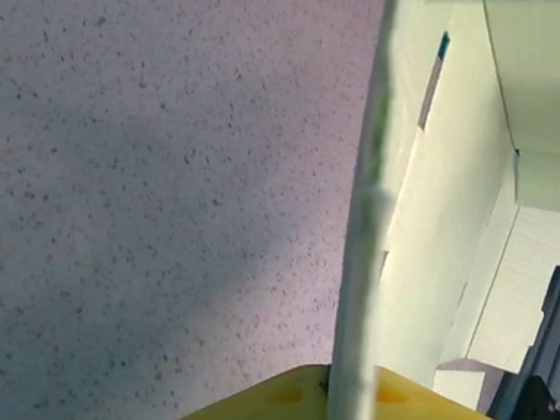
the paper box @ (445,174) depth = 15.7cm
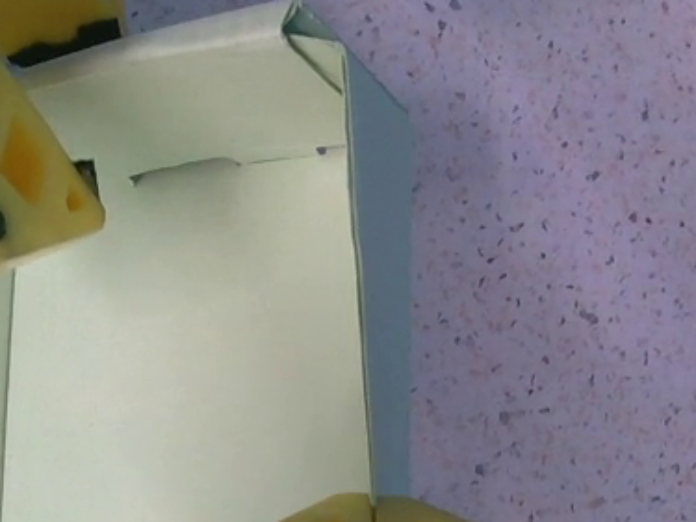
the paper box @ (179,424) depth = 15.6cm
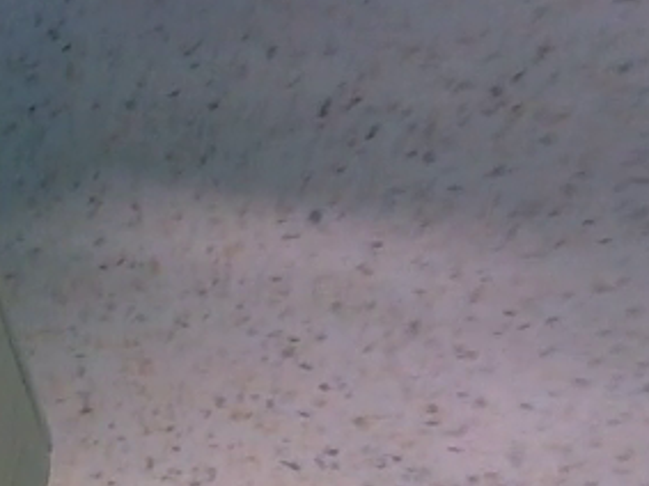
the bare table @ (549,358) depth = 22.4cm
